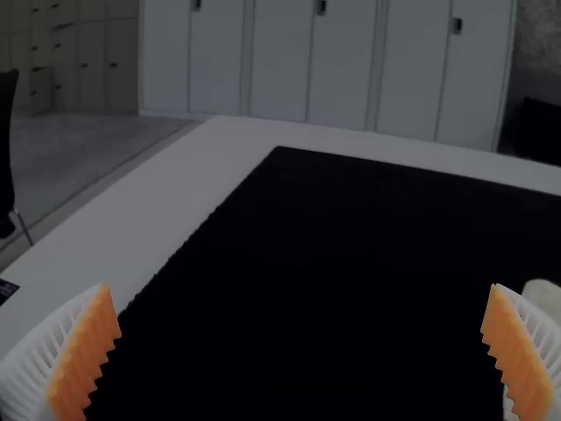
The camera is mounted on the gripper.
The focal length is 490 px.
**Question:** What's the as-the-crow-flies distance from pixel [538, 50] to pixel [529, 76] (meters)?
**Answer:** Around 0.255 m.

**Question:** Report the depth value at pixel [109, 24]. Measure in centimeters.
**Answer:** Around 343.9 cm.

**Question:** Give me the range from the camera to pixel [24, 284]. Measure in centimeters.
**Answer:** Around 45.9 cm.

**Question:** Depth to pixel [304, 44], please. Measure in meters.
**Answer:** Around 3.295 m.

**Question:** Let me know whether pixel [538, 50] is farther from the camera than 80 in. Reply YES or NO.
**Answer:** YES.

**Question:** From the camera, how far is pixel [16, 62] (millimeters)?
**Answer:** Around 3700 mm.

